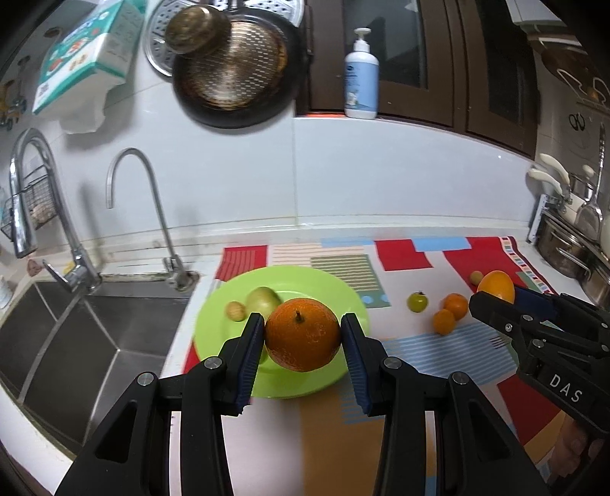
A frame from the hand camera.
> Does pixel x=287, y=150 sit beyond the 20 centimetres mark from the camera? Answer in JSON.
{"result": true}
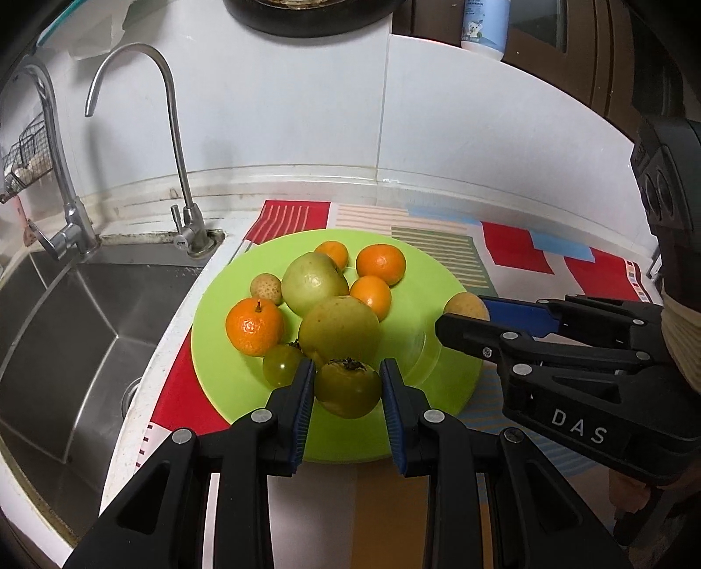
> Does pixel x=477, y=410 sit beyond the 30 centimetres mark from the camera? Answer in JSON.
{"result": false}
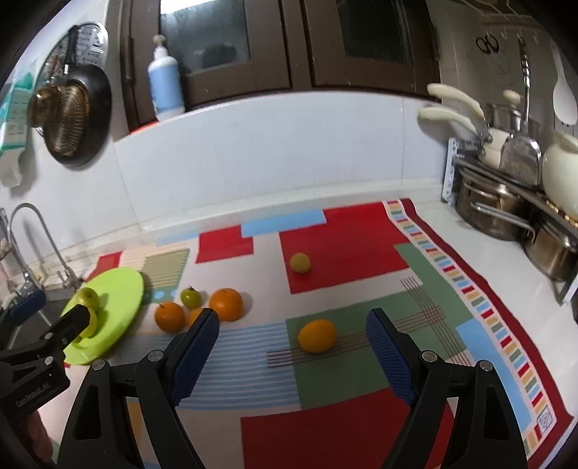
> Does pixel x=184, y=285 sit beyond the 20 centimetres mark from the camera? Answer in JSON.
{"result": true}
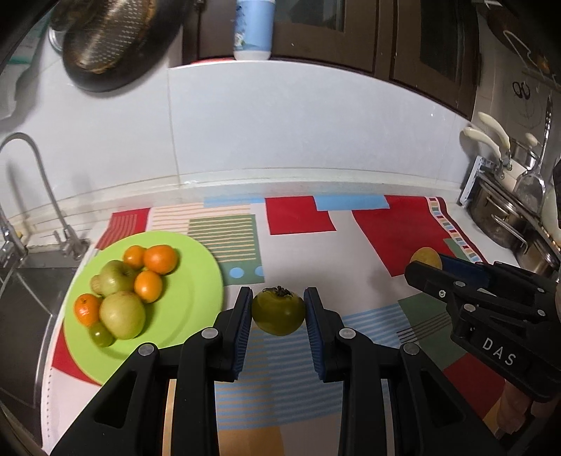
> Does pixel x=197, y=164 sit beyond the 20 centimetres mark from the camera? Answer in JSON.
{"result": true}
